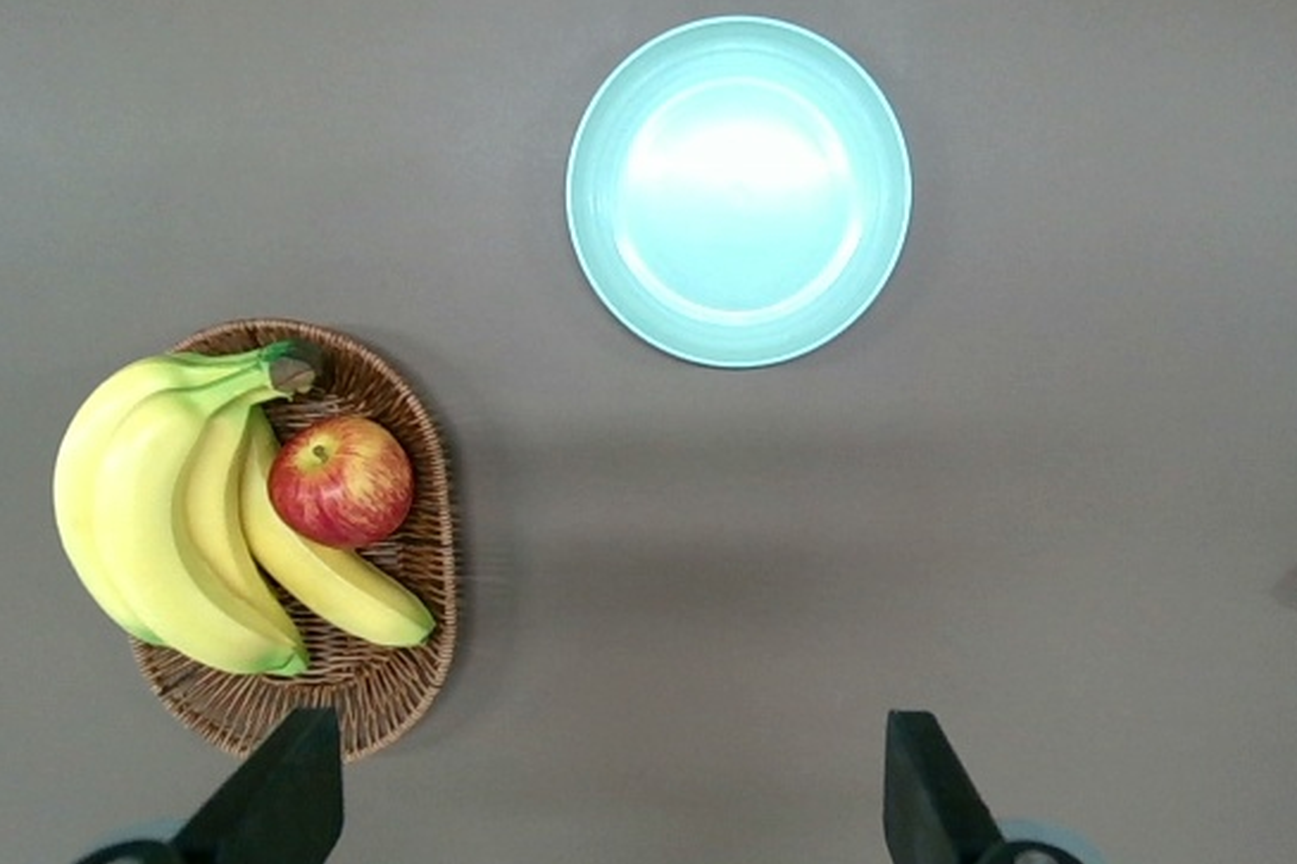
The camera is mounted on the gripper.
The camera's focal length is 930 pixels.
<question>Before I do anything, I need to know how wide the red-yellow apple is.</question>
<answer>7.4 cm</answer>
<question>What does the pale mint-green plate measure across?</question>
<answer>19.7 cm</answer>
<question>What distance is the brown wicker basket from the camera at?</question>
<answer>57.6 cm</answer>
